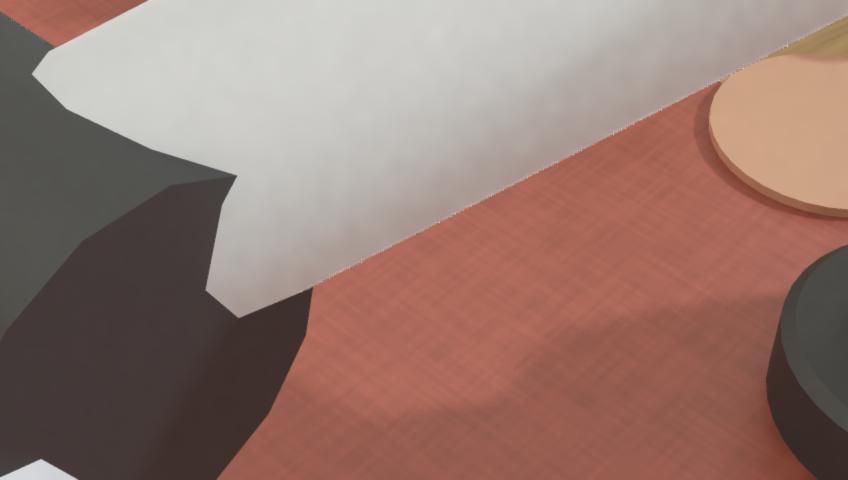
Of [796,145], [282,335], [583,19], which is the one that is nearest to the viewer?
[583,19]

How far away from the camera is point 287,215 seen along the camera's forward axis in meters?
0.243

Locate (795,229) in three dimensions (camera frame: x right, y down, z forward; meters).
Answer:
(0.135, -0.004, 0.540)

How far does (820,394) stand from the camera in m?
0.439

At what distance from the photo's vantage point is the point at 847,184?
55.0cm

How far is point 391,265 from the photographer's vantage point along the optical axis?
0.525m

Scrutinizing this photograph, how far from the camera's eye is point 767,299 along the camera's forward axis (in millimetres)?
514

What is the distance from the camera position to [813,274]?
0.473 m

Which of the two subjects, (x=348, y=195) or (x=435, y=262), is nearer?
(x=348, y=195)

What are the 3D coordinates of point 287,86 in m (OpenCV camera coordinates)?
(-0.022, -0.024, 0.237)

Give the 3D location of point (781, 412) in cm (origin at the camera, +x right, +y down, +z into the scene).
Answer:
(11.1, 5.4, 46.2)

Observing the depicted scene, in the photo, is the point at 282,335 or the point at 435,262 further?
the point at 435,262

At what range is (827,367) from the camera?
0.445 meters

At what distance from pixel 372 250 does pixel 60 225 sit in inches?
2.32

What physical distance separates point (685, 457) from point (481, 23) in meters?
0.259

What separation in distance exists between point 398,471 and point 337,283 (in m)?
0.084

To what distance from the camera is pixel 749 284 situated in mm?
519

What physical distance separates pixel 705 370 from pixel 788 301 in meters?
0.039

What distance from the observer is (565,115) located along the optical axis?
0.812 feet

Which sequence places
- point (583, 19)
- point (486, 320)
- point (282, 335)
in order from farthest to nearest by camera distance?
1. point (486, 320)
2. point (282, 335)
3. point (583, 19)

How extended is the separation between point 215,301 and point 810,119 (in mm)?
380

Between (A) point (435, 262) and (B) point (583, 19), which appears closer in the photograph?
(B) point (583, 19)

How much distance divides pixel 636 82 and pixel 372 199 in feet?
0.158
